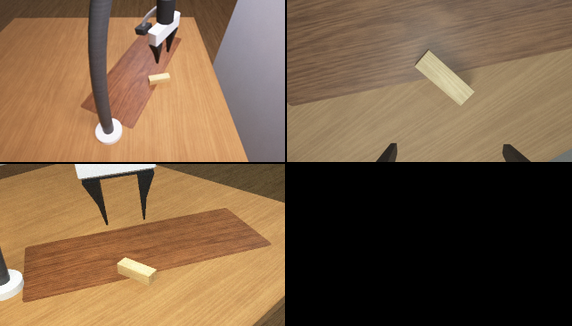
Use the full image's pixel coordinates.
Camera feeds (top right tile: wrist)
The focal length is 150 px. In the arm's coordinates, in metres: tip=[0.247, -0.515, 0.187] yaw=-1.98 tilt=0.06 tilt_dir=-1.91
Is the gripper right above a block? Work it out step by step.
Block: at (444, 77)
Spot straight below the gripper: (434, 84)
Gap right in the picture ≈ 0.012 m
Gap up in the picture ≈ 0.018 m
Picture right, in the arm's axes = (cos(yaw), sin(yaw)) = (cos(-1.98), sin(-1.98)) = (-0.398, -0.917)
Picture up, in the arm's axes = (-sin(yaw), cos(yaw)) = (0.917, -0.398)
Move = gap right × picture right + gap up × picture up = 0.012 × (-0.398, -0.917) + 0.018 × (0.917, -0.398) = (0.012, -0.018) m
New position = tip + move = (0.247, -0.515) + (0.012, -0.018) = (0.259, -0.533) m
Distance to move = √(0.012² + (-0.018)²) = 0.022 m
Lined up (within 0.02 m)? 0.022 ≥ 0.02, so no
